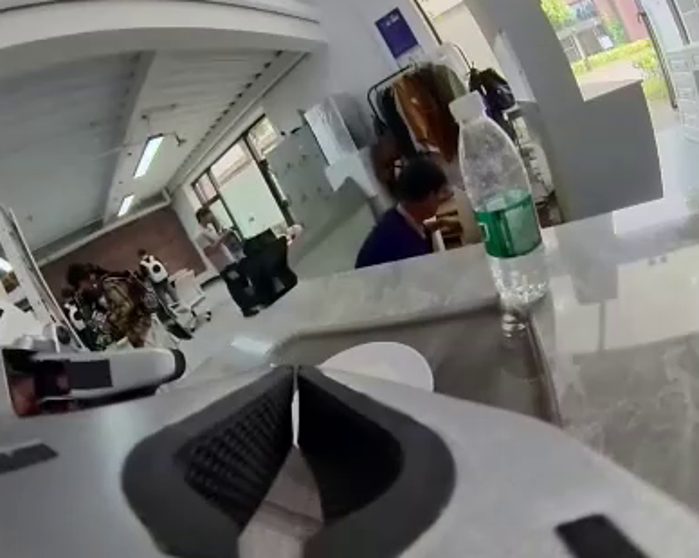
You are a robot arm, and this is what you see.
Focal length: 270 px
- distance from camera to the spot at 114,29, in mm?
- 775 mm
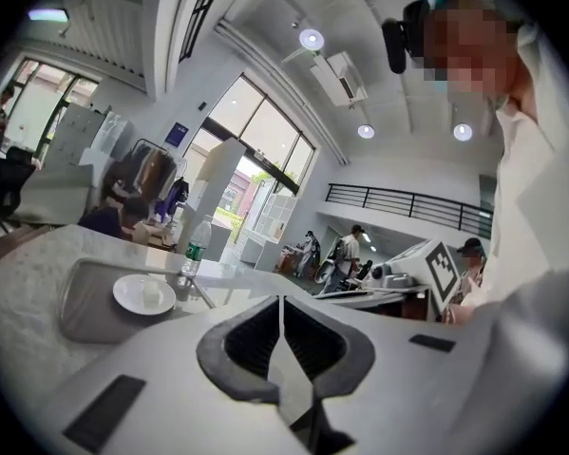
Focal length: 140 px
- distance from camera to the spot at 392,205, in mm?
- 3918 mm
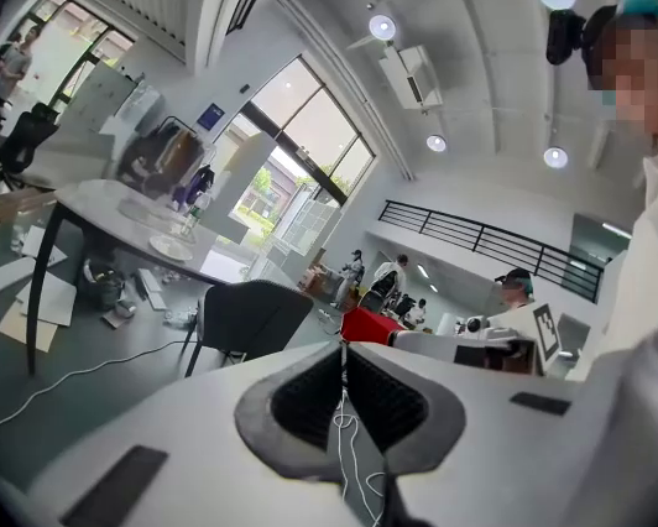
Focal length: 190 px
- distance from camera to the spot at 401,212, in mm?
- 5437 mm
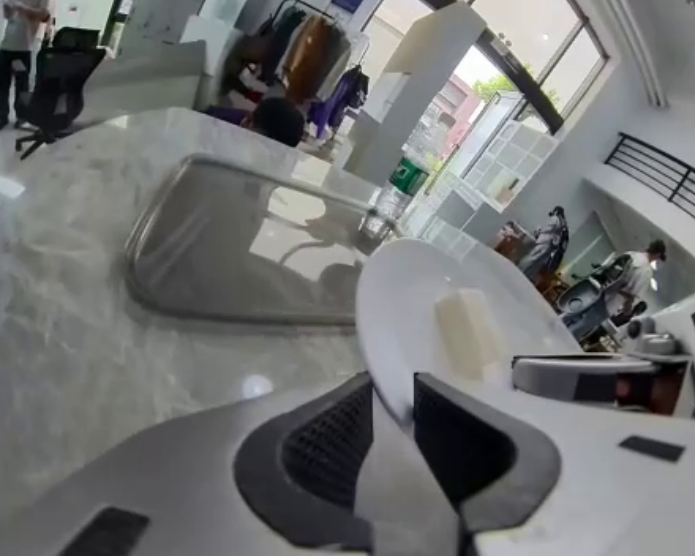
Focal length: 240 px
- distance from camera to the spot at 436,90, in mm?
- 1296 mm
